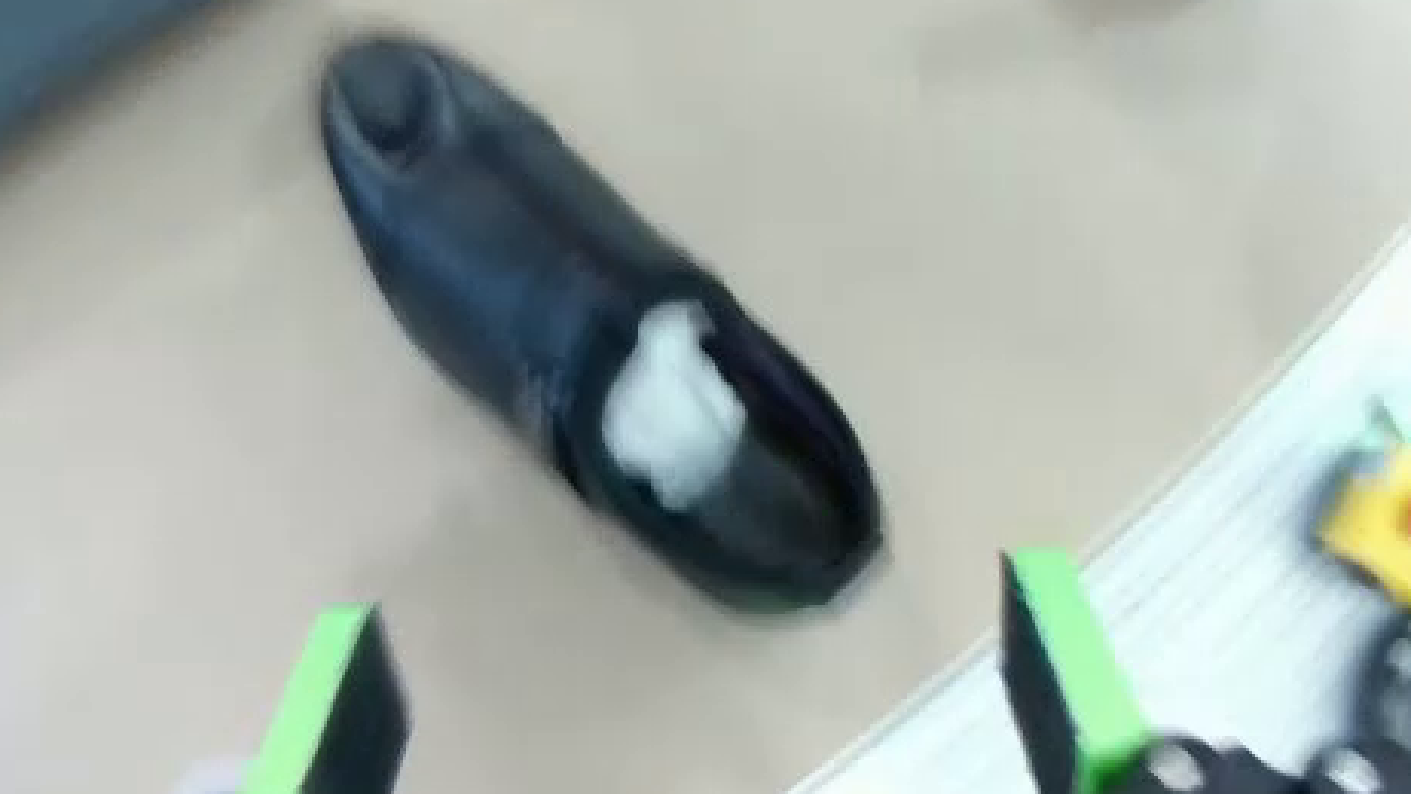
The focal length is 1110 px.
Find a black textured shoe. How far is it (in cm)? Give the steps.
Position in the image: (523, 273)
Edge pixels: (502, 416), (665, 238)
Span in the image = sqrt((665 - 502)**2 + (416 - 238)**2) = 241 px
Real span ~ 8.0 cm
Distance from the camera = focal length * real span / span in the image = 1110 * 8.0 / 241 = 36.8 cm
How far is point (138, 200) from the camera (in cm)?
40.7
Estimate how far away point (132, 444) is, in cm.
39.2
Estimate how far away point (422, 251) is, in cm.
37.7
